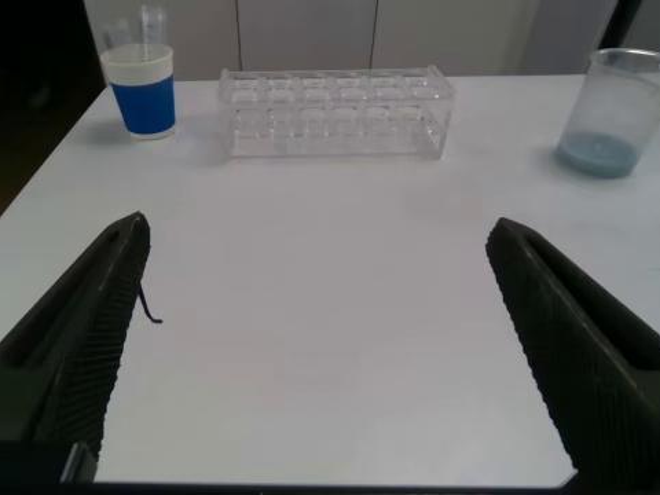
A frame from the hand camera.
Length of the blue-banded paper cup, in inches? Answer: 4.0 in
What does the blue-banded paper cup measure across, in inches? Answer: 2.5 in
